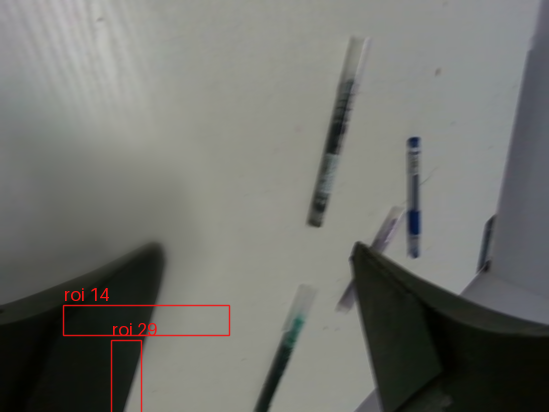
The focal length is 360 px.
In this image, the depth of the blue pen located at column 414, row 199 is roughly 0.369 m.
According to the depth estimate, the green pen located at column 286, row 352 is 0.306 m from the camera.
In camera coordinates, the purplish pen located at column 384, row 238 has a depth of 0.352 m.
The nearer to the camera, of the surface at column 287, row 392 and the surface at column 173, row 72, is the surface at column 173, row 72.
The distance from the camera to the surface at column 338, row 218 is 0.304 m.
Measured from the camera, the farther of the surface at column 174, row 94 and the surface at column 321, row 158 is the surface at column 321, row 158.
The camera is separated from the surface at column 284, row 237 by 0.268 m.
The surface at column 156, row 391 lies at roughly 0.233 m from the camera.
